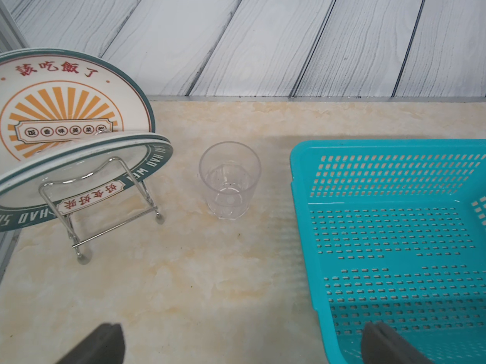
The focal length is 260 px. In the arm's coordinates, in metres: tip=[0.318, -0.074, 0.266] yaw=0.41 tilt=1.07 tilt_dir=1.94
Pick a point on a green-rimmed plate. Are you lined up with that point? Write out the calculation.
Green-rimmed plate: at (37, 98)
Going straight down, the gripper lands at: (219, 358)
Gap right in the image ≈ -0.199 m
Gap up in the image ≈ 0.205 m
Image right, in the arm's axes = (cos(yaw), sin(yaw)) = (cos(0.41), sin(0.41)) = (0.917, 0.399)
Image up, in the arm's axes = (-sin(yaw), cos(yaw)) = (-0.399, 0.917)
Move = gap right · image right + gap up · image up = -0.199 · (0.917, 0.399) + 0.205 · (-0.399, 0.917) = (-0.264, 0.109) m
New position = tip + move = (0.318, -0.074) + (-0.264, 0.109) = (0.054, 0.035) m
Length of the move = √((-0.264)² + 0.109²) = 0.286 m
Lined up (within 0.02 m)? 0.286 ≥ 0.02, so no
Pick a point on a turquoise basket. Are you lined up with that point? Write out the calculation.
Turquoise basket: at (448, 239)
Going straight down, the gripper lands at: (219, 358)
Gap right in the image ≈ 0.344 m
Gap up in the image ≈ 0.144 m
Image right, in the arm's axes = (cos(yaw), sin(yaw)) = (cos(0.41), sin(0.41)) = (0.917, 0.399)
Image up, in the arm's axes = (-sin(yaw), cos(yaw)) = (-0.399, 0.917)
Move = gap right · image right + gap up · image up = 0.344 · (0.917, 0.399) + 0.144 · (-0.399, 0.917) = (0.258, 0.269) m
New position = tip + move = (0.318, -0.074) + (0.258, 0.269) = (0.576, 0.195) m
Length of the move = √(0.258² + 0.269²) = 0.373 m
Lined up (within 0.02 m)? 0.373 ≥ 0.02, so no
